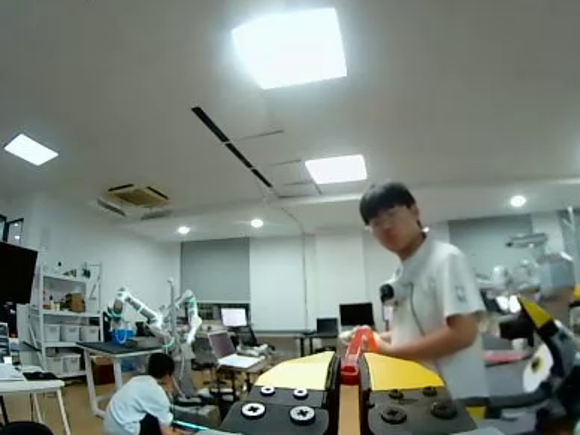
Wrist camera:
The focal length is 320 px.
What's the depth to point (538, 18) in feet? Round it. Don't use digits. four feet
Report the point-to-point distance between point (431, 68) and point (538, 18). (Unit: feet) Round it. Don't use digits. three feet
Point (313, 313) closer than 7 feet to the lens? no
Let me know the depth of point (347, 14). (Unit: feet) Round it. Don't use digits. five feet
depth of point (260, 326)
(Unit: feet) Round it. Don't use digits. seventeen feet
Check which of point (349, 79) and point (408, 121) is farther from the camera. point (408, 121)
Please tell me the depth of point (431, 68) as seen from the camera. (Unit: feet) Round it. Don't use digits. six feet
